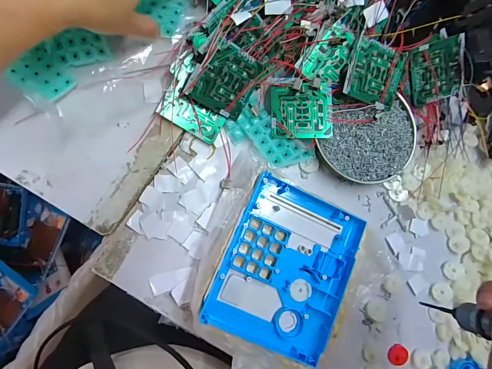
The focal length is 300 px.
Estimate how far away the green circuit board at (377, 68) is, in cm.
36.7
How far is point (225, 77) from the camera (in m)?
0.341
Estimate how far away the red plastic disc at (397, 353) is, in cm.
36.5
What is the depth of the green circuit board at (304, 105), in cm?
36.5
